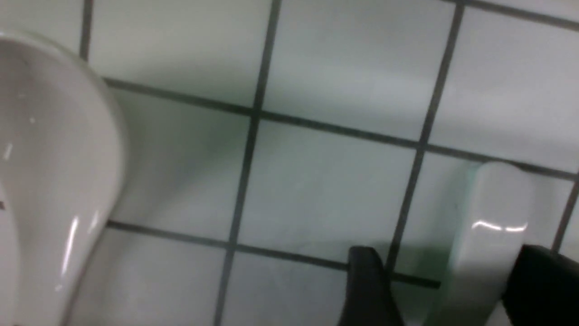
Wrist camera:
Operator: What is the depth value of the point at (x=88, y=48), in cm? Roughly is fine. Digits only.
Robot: 12
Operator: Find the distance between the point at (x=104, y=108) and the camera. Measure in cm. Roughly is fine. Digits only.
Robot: 11
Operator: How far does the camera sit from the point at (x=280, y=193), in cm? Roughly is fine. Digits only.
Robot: 13
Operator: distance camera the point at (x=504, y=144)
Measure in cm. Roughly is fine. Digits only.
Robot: 13
